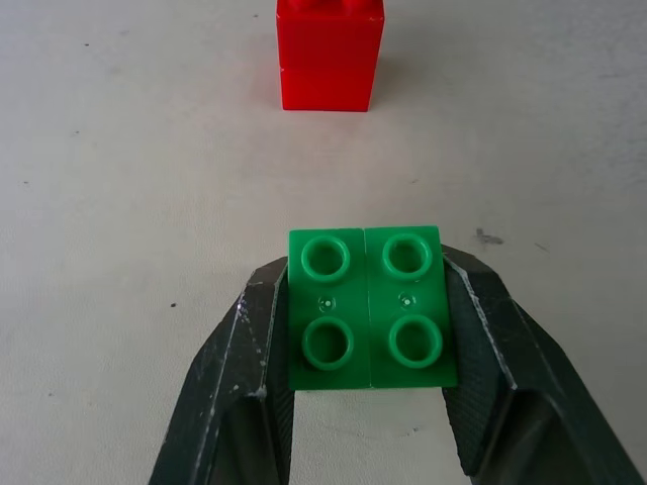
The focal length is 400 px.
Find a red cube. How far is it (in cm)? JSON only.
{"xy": [329, 37], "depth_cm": 12.2}
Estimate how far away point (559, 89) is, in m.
0.150
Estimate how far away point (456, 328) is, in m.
0.078
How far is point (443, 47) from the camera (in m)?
0.155
